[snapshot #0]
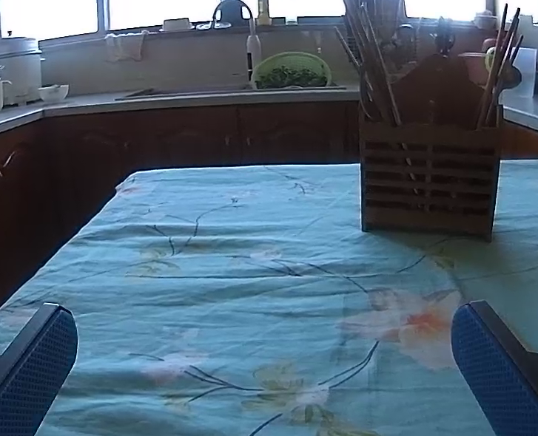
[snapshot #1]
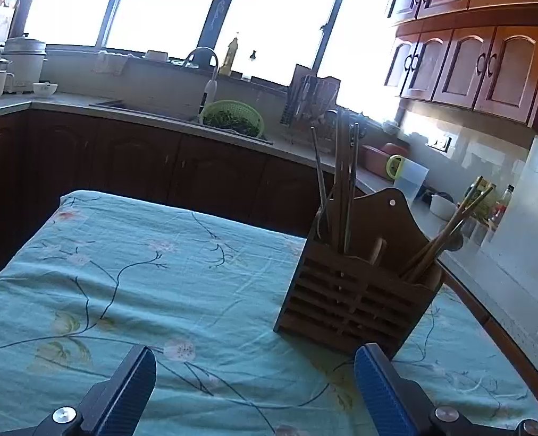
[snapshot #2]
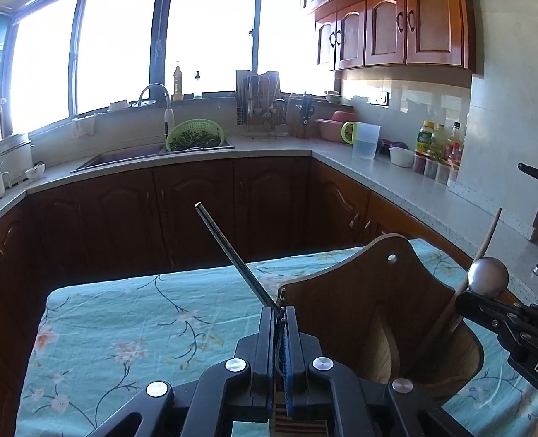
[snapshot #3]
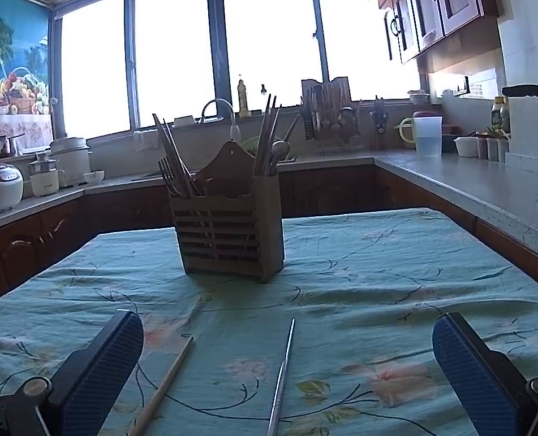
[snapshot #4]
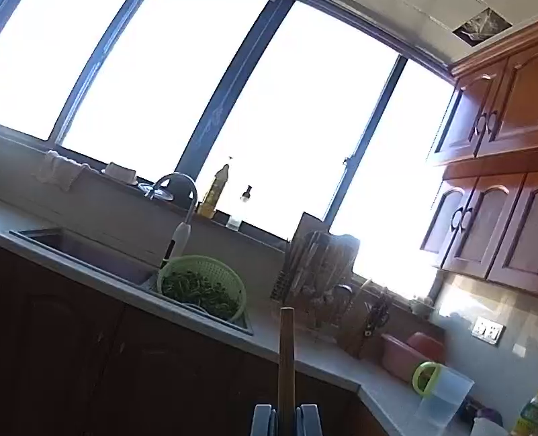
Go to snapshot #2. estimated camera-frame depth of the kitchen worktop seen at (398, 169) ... 37.1 in
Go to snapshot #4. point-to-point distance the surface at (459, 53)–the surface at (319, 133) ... 31.8 in
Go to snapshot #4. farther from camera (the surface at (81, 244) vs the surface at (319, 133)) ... the surface at (319, 133)
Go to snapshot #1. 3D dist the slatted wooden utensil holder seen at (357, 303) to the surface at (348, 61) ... 76.6 in
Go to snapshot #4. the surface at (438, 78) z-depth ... 76.9 in
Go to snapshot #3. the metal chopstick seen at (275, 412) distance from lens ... 8.6 in
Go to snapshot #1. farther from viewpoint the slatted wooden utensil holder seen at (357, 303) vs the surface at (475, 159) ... the surface at (475, 159)
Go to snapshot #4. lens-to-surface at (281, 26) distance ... 73.7 in
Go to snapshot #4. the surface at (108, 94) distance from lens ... 69.8 in
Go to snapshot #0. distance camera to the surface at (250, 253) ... 17.2 in
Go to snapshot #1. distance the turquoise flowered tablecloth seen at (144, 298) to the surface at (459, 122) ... 66.6 in
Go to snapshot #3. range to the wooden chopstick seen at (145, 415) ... 8.6 in
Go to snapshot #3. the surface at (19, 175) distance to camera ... 49.0 in
